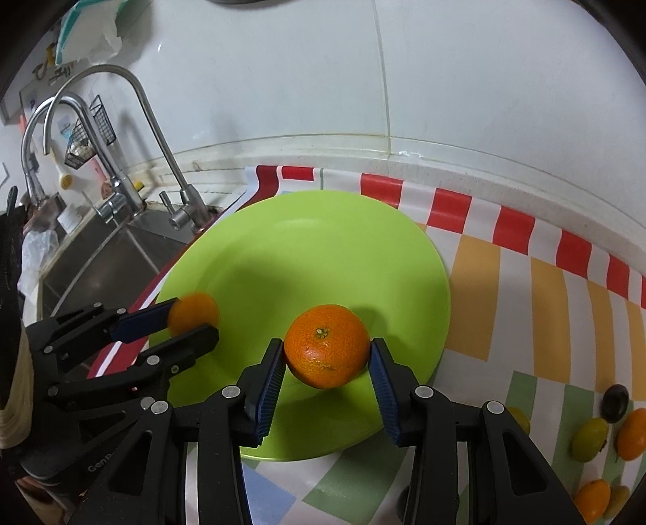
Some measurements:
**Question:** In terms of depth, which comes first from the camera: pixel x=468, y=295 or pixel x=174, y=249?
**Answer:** Pixel x=468, y=295.

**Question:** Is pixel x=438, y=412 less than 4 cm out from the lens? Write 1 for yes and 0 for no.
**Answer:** 0

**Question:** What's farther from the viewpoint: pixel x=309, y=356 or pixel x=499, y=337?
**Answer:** Pixel x=499, y=337.

